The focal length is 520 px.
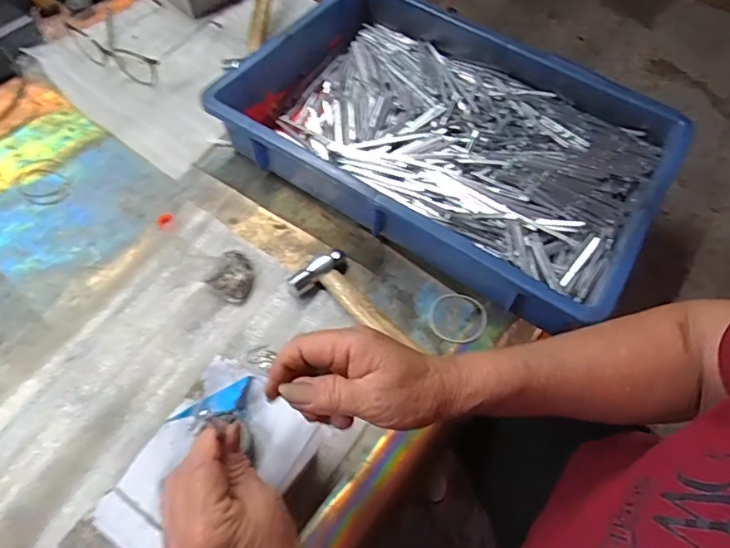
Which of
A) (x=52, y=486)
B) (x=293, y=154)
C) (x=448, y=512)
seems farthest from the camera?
(x=448, y=512)

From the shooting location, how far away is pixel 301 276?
18.82 inches

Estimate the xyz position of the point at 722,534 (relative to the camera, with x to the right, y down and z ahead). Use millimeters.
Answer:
(161, 117, 233)

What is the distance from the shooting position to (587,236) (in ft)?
1.55

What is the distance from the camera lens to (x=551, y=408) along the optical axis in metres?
0.35

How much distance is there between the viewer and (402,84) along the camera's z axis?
59.0 cm

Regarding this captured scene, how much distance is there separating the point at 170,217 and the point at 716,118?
1.33m

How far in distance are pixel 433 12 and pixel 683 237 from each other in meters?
0.83

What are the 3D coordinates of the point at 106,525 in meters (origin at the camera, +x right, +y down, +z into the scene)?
(-0.168, 0.163, 0.353)

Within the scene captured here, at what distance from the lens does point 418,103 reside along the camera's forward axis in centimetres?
57.3

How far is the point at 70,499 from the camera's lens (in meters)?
0.40

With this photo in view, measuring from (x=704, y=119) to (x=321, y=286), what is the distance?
4.074 ft

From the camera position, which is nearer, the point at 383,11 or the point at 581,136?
the point at 581,136

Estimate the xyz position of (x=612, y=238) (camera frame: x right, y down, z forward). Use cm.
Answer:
(23.1, -3.3, 47.5)

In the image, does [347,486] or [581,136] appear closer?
[347,486]

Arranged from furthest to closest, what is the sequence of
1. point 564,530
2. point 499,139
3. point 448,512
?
point 448,512
point 499,139
point 564,530

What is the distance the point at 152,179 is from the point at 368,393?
0.38 m

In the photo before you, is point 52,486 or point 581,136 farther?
point 581,136

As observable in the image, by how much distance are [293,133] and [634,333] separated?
15.59 inches

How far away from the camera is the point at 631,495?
0.959 ft

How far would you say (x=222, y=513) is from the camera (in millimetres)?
292

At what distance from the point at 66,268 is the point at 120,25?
354 mm

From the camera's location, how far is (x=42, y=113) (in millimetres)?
595
